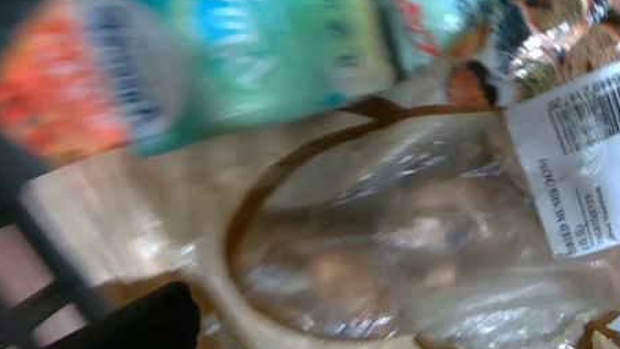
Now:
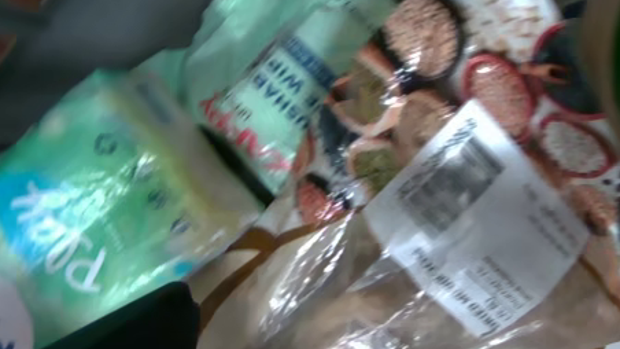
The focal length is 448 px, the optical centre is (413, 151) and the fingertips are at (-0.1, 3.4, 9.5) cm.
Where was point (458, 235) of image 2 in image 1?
[585, 159]
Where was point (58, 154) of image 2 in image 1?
out of view
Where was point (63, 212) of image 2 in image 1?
[258, 7]
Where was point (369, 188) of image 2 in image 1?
[518, 94]
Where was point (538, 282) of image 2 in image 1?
out of view
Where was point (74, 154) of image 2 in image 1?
out of view
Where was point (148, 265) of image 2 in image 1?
[303, 85]
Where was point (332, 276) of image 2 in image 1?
[450, 159]
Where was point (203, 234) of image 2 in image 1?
[368, 75]
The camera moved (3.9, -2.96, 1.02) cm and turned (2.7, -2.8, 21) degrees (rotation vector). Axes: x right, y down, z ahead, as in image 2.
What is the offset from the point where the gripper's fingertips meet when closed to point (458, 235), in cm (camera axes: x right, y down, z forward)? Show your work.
In image 1: (585, 159)
Lens distortion: small
Without the rotation = (585, 159) rotated by (-2.7, 2.8, -21) degrees = (605, 113)
Shift in x = 605 - 458 = 147 px
Pixels from centre = 605 - 413 = 192 px
Depth = (focal length · move right - pixels from centre · move ahead) / shift = (448 · 3.9 - 192 · 1.02) / 147 = (1747.2 - 195.84) / 147 = 1551.36 / 147 = 10.6 cm
Right of the camera = (x - centre x) · depth / focal length = (458 - 413) · 10.6 / 448 = 1.1 cm
Down from the camera = (y - centre y) · depth / focal length = (235 - 151) · 10.6 / 448 = 2.0 cm
From the fingertips = (right, down, depth) - fingertips = (1.1, 2.0, 10.6) - (-0.1, 3.4, 9.5) = (1.2, -1.4, 1.1) cm
Would the fingertips close on that exact spot? maybe
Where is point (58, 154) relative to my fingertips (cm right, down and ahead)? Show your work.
In image 1: out of view, so can't triangulate
Depth by eye ≈ 10.3 cm
Right of the camera = (x - centre x) · depth / focal length = (58 - 413) · 10.3 / 448 = -8.2 cm
Down from the camera = (y - centre y) · depth / focal length = (154 - 151) · 10.3 / 448 = 0.1 cm
From the fingertips = (right, down, depth) - fingertips = (-8.2, 0.1, 10.3) - (-0.1, 3.4, 9.5) = (-8.1, -3.3, 0.8) cm
Would the fingertips close on that exact spot? no
